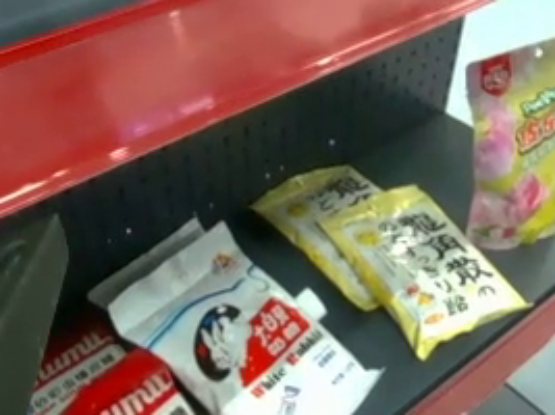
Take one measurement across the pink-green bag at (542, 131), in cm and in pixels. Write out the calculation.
Actual span ≈ 19.6 cm
Edge pixels: (542, 42), (542, 239)
Span in the image = 239 − 42 = 197 px
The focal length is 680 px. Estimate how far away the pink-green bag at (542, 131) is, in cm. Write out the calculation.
Depth = focal length × actual span / span in the image = 680 × 19.6 / 197 = 67.7 cm
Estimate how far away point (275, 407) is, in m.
0.543
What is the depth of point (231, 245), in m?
0.635
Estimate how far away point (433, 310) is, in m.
0.616
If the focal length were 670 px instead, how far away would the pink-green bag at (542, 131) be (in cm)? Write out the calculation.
Depth = focal length × actual span / span in the image = 670 × 19.6 / 197 = 66.7 cm
